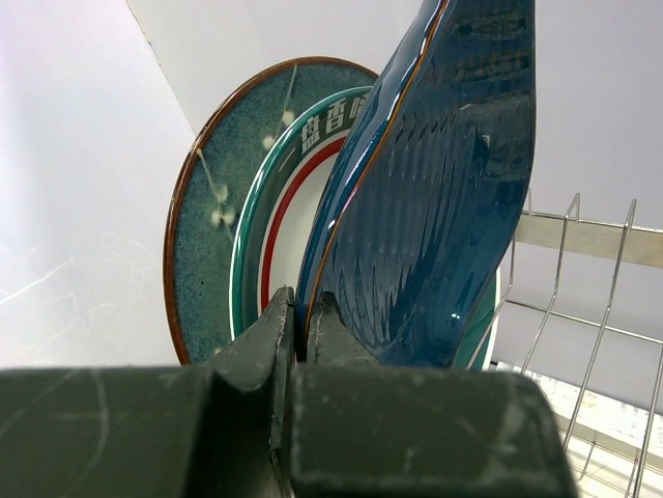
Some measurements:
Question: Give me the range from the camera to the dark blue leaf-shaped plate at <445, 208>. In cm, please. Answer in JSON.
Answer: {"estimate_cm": 18.0}

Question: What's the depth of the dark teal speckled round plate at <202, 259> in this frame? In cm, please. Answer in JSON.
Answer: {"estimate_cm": 16.7}

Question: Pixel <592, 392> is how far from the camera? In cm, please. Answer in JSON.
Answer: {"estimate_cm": 51.5}

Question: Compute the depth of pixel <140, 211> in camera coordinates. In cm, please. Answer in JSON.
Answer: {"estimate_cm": 60.8}

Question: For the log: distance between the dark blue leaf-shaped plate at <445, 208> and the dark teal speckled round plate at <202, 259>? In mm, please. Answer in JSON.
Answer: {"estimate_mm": 107}

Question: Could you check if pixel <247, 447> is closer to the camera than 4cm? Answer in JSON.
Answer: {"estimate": false}

